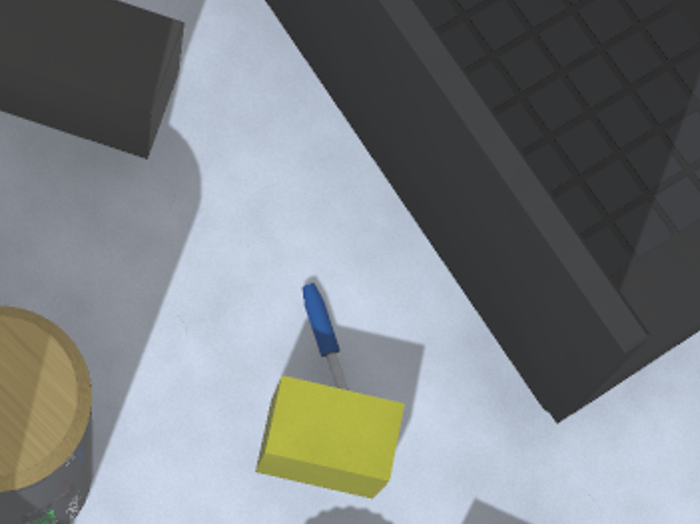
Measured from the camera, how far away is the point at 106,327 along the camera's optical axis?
25.71 inches

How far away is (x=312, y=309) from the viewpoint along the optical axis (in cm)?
65.8

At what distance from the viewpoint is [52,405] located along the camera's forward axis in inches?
20.01

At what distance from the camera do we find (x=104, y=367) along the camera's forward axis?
0.649m

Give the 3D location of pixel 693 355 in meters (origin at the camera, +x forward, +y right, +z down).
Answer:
(0.680, 0.127, 0.035)

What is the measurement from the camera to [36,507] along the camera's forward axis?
54.7cm

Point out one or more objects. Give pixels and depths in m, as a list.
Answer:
- plug (324, 331): 0.656 m
- block (330, 437): 0.613 m
- can (2, 423): 0.505 m

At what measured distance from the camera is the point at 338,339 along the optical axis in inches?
26.11

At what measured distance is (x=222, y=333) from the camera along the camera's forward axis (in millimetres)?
658

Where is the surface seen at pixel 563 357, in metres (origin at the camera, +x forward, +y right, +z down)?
(0.551, 0.064, 0.029)

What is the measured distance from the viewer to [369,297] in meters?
0.669
